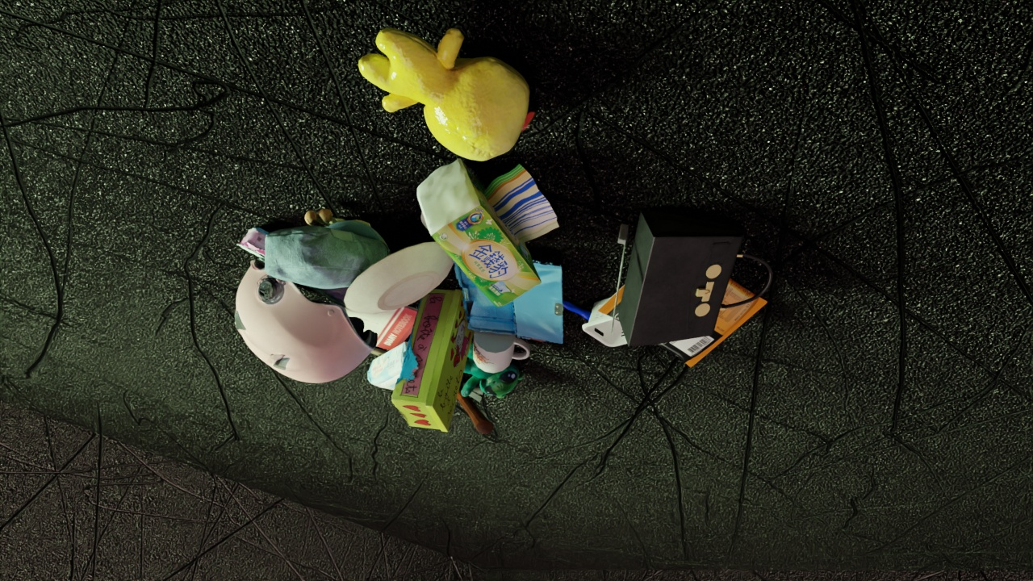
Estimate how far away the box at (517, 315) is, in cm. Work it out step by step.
Edges: (465, 301), (563, 301)
True size ≈ 16.0 cm
Size in pixels = 563 - 465 = 98 px
Focal length ≈ 740 px
Depth = focal length · true size / size in pixels = 740 · 16.0 / 98 = 120.8 cm
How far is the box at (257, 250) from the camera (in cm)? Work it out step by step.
Edges: (244, 235), (342, 305)
True size ≈ 20.2 cm
Size in pixels = √((342 - 244)² + (305 - 235)²) = 120 px
Depth = focal length · true size / size in pixels = 740 · 20.2 / 120 = 124.6 cm
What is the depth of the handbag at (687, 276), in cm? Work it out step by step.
Edges: (675, 207), (675, 341)
True size ≈ 18.5 cm
Size in pixels = 341 - 207 = 134 px
Depth = focal length · true size / size in pixels = 740 · 18.5 / 134 = 102.2 cm
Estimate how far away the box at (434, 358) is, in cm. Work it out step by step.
Edges: (449, 290), (416, 427)
True size ≈ 24.2 cm
Size in pixels = √((449 - 416)² + (427 - 290)²) = 141 px
Depth = focal length · true size / size in pixels = 740 · 24.2 / 141 = 127.0 cm
